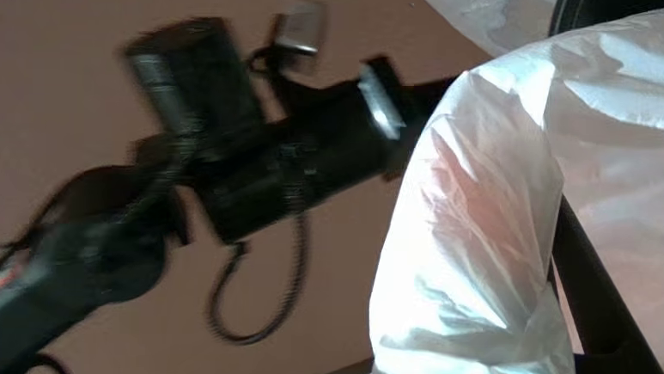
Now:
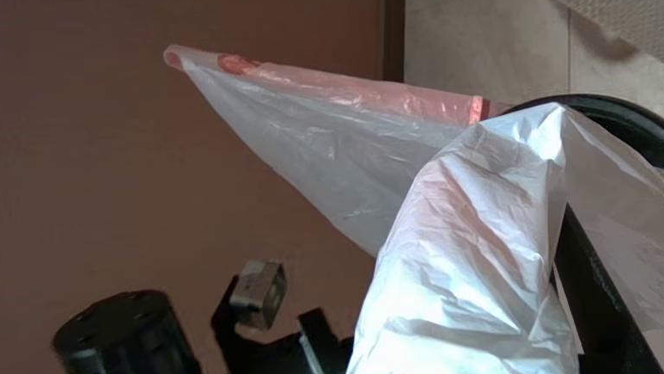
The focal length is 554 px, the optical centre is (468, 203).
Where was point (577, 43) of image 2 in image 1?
out of view
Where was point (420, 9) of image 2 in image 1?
out of view
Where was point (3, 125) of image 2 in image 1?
out of view
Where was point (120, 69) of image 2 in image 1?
out of view
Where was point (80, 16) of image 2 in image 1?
out of view
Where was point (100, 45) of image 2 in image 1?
out of view
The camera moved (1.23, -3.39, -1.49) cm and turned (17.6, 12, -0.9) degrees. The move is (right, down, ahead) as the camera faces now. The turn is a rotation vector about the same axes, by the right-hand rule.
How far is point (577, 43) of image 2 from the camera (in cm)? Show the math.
Match in image 1: out of view, so can't triangulate
Depth ≈ 66.8 cm
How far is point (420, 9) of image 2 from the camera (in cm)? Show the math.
Match in image 1: out of view, so can't triangulate
Depth ≈ 86.7 cm
